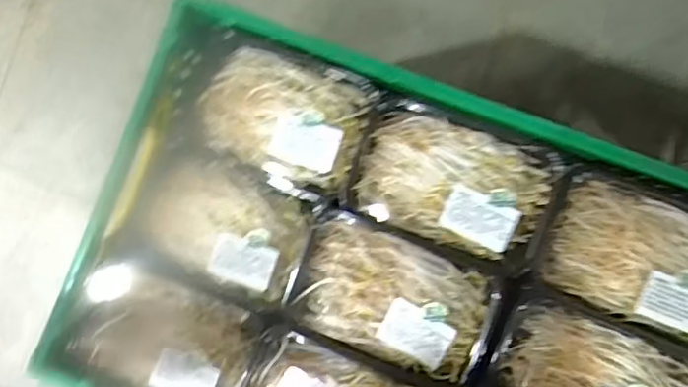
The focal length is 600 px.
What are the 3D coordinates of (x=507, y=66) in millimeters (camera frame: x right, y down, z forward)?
(269, -209, 993)

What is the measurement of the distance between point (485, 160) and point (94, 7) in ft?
2.853

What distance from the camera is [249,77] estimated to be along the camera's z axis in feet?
1.920

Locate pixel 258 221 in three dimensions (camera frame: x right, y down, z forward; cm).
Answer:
(-8.4, 2.8, 59.1)

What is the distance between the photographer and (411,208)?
1.841ft

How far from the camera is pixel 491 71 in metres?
1.005

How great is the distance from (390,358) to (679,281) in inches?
10.24

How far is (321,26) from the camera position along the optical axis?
105.9 cm

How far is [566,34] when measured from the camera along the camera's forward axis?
102.6 centimetres

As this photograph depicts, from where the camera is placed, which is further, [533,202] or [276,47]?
[276,47]

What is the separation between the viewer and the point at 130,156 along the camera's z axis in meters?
0.593

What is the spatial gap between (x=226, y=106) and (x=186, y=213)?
11.2cm

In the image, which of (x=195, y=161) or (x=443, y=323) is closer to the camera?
(x=443, y=323)

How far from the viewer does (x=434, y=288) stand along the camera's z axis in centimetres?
55.1

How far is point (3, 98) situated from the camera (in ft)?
3.636

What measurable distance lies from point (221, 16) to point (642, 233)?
43.5 cm

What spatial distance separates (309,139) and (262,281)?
0.142 metres

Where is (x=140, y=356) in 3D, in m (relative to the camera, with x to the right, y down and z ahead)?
(-0.196, 0.157, 0.580)

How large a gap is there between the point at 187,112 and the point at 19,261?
0.665 metres

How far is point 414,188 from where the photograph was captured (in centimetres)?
55.9

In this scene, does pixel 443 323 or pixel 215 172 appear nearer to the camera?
pixel 443 323
